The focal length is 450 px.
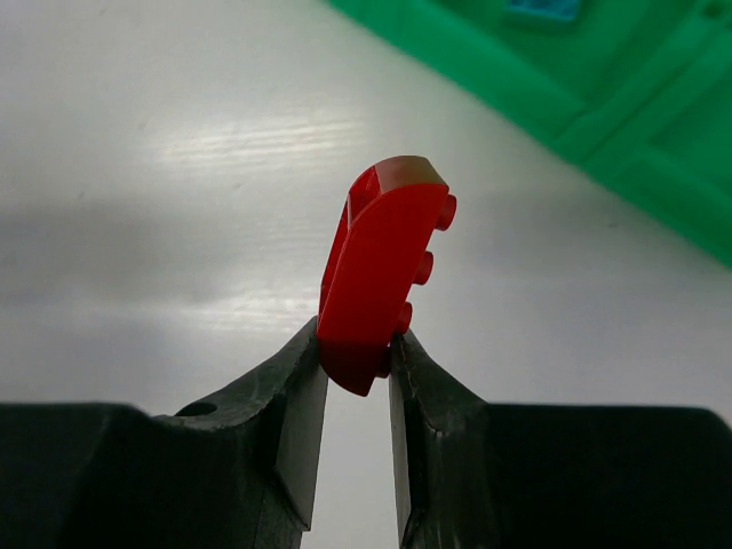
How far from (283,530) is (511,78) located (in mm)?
189

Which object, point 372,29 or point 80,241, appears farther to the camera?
point 80,241

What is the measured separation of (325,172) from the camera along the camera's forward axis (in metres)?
0.258

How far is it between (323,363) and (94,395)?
27.1cm

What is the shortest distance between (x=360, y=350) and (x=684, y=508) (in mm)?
98

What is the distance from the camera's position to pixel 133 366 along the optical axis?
0.306 meters

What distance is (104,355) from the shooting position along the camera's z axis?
30.7 cm

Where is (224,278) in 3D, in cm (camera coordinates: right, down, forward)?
(-9.4, 0.4, 28.1)

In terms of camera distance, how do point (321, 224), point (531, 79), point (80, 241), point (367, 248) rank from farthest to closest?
1. point (80, 241)
2. point (321, 224)
3. point (531, 79)
4. point (367, 248)

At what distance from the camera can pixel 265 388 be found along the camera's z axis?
0.286ft

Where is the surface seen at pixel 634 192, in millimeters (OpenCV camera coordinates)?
(119, -37, 206)

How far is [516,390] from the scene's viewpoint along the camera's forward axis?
10.52 inches

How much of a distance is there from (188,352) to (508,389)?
20.6cm

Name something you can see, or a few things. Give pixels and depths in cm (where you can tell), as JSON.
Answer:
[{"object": "cyan brick", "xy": [544, 9]}, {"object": "green tray", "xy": [641, 137], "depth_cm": 18.0}, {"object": "red brick", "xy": [383, 269], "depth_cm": 11.3}]

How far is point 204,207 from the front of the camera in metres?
0.274

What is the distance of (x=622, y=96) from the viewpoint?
173 millimetres

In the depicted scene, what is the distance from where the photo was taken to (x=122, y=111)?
0.269 metres

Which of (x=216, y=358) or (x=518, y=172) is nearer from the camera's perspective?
(x=518, y=172)
